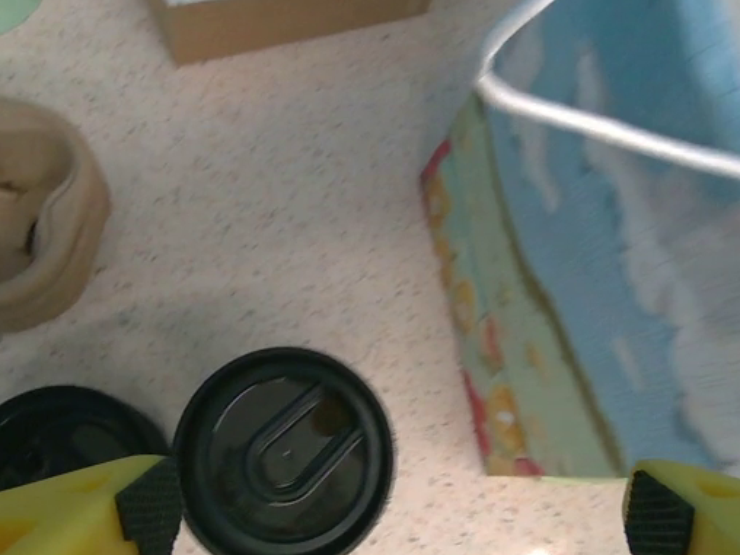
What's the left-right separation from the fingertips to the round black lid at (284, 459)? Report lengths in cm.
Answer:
Left: 4.3 cm
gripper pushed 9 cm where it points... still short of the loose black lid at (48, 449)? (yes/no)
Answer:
Yes
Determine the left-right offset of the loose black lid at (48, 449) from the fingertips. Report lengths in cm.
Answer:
Left: 16.4 cm
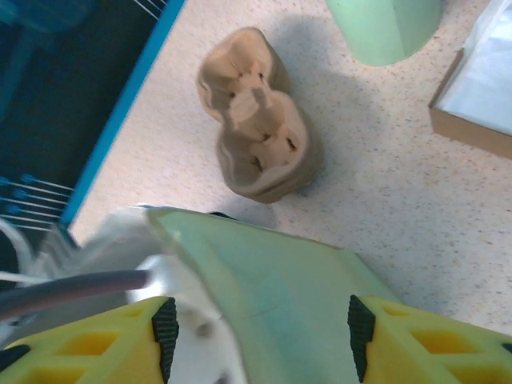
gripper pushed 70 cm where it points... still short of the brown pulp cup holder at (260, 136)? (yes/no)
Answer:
No
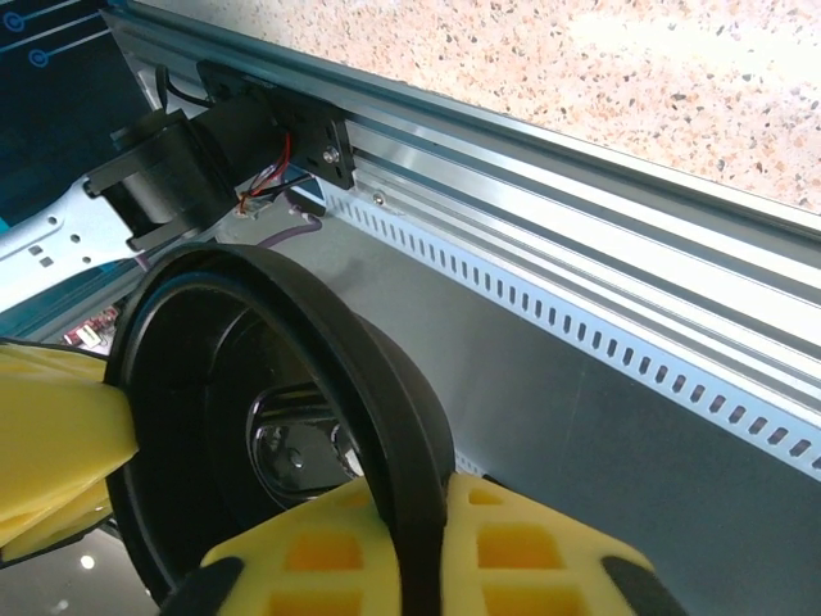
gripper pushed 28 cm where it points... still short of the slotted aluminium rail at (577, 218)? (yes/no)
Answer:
No
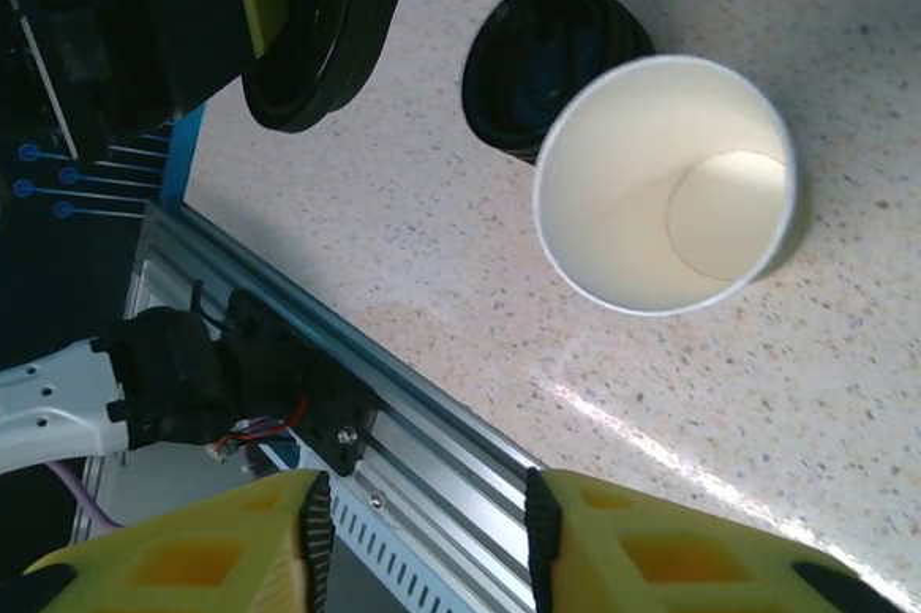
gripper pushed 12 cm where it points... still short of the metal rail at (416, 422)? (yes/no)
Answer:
Yes
